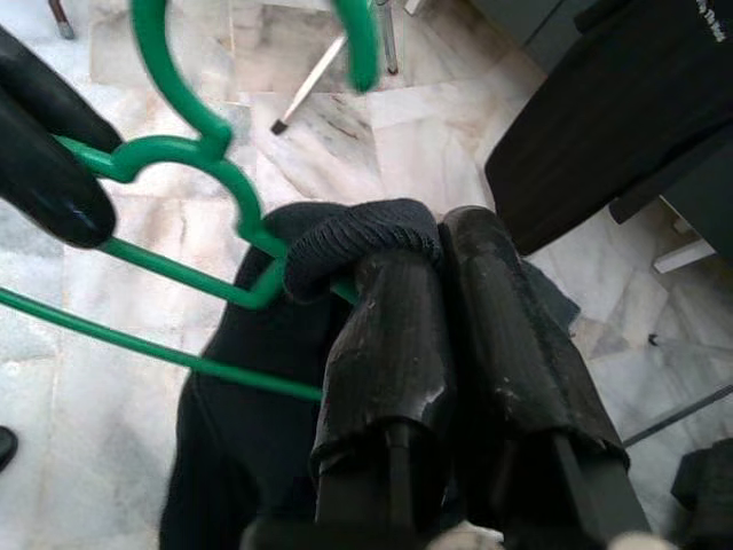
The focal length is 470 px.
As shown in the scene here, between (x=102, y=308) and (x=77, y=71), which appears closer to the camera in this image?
(x=102, y=308)

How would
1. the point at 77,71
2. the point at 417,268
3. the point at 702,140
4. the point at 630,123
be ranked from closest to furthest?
1. the point at 417,268
2. the point at 702,140
3. the point at 630,123
4. the point at 77,71

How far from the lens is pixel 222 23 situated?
46.76 inches

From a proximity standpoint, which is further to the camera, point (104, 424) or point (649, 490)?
point (649, 490)

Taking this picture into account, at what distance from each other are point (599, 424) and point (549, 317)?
2.0cm

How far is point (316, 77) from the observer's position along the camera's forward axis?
1.050 m

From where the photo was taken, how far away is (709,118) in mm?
625

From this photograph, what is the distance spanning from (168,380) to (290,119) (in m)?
0.643

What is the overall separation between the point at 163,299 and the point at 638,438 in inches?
41.49

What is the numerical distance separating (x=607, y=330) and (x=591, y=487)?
1.347 m

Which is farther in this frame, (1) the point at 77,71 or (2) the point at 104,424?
(1) the point at 77,71

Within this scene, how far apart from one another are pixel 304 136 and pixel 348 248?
1.114 m

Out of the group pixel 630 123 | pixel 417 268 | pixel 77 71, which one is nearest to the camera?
pixel 417 268

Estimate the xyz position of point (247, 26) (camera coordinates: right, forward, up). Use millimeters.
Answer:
(-318, 1215, 638)

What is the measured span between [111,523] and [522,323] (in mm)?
879

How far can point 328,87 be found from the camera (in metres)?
1.235

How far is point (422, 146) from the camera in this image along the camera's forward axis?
1.277 m

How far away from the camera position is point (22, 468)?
713 millimetres

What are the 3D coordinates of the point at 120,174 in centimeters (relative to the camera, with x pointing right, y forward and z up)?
(-7.2, 13.3, 2.7)

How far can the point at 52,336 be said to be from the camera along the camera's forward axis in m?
0.790

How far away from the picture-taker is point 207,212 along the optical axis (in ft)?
3.185

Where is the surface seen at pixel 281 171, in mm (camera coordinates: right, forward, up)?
(-202, 1070, 226)

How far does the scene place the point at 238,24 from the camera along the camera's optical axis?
1.206 m
